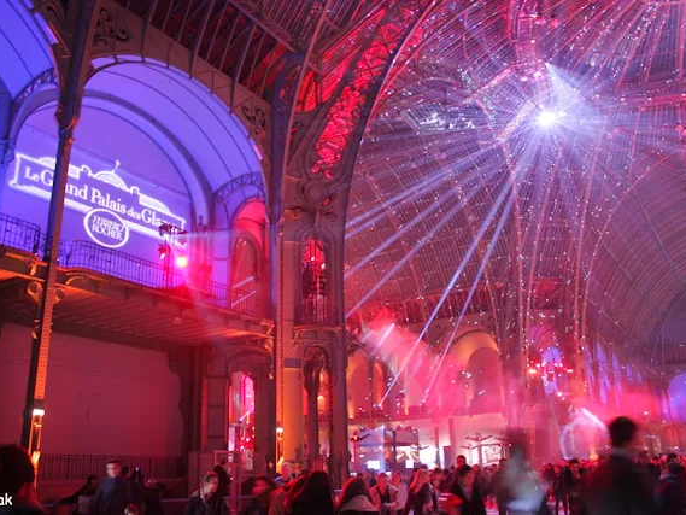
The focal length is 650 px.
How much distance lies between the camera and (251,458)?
2570cm

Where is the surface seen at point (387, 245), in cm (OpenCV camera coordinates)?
(305, -83, 4482)

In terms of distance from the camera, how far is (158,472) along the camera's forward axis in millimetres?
20557

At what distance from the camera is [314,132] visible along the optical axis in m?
21.9

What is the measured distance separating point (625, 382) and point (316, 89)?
45.4m

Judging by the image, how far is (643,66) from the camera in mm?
33077

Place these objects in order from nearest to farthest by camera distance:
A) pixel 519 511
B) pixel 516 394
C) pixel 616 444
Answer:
pixel 616 444 < pixel 519 511 < pixel 516 394

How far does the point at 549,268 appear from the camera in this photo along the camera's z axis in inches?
1695

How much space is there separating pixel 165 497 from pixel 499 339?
27.2 m

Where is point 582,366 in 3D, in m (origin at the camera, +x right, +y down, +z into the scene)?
(15.23, 6.89, 41.58)

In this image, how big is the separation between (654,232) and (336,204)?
35729mm

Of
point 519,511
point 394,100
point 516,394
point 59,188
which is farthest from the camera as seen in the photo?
point 516,394

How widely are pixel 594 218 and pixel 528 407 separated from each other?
13.2 metres

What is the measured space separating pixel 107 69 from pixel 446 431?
3262 cm

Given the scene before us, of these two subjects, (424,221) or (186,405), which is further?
(424,221)

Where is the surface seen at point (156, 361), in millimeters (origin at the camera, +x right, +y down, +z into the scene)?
(-6170, 3423, 21603)

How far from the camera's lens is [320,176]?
72.4 feet

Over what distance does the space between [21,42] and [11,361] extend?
8.32 meters

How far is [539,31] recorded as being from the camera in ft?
97.0

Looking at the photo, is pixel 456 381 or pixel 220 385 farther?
pixel 456 381

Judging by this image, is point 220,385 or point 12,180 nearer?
point 12,180

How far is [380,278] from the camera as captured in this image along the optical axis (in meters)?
46.8

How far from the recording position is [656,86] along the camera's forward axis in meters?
32.9
